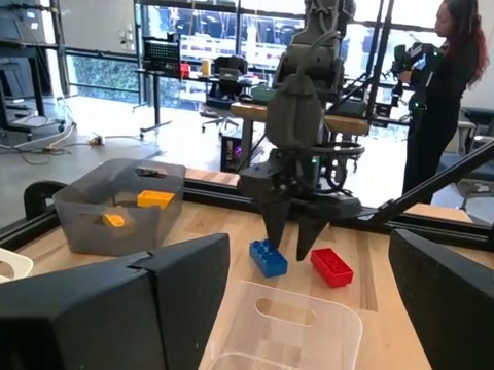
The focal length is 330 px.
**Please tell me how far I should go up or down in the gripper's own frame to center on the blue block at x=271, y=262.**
Shift 201 millimeters down.

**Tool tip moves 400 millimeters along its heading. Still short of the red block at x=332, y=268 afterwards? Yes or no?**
No.

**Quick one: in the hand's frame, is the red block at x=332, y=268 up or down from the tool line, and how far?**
Move the gripper 210 millimeters down.

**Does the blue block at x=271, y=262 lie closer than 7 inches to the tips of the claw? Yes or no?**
No.

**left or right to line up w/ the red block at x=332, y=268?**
Going by the photo, right.

